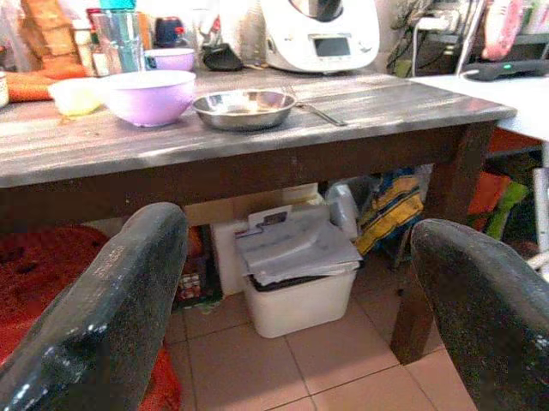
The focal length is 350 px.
### Which is nearer to the camera, would you say: the surface at 534,305 or the surface at 437,245?
Of the surface at 534,305 and the surface at 437,245, the camera is closer to the surface at 534,305.

### What's the straight distance from the surface at 159,272 over to the surface at 341,61, in centimeters?
The distance of the surface at 159,272 from the surface at 341,61 is about 86.9 centimetres.

### How far into the scene is the surface at 341,61, counting from the camera, in centimeters?
From the lens, the surface at 341,61 is about 84.3 centimetres away.

### Tell me how far into the scene the surface at 363,365 sits, measured from the camera. Use centimeters.
The camera sees the surface at 363,365 at a depth of 95.1 centimetres.

### Between the surface at 474,260 and the surface at 191,382, how far is it, in centimeters?
As the crow flies, the surface at 191,382 to the surface at 474,260 is 99.6 centimetres.

### Work out whether the surface at 191,382 or the surface at 159,272 is the more distant one.
Between the surface at 191,382 and the surface at 159,272, the more distant from the lens is the surface at 191,382.

### Camera distance of the surface at 474,260, in centimeters?
The surface at 474,260 is at a depth of 7.5 centimetres.

### How far apart are the surface at 363,365 and the surface at 534,305 in real space, point to point, in centimeters?
distance from the surface at 363,365 to the surface at 534,305 is roughly 100.6 centimetres

